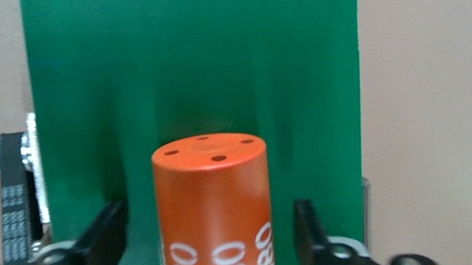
From the tips of the fingers, how far is it to the orange cylinder near (210, 178), in cm? No need to be exact. Digits only.
Answer:
6
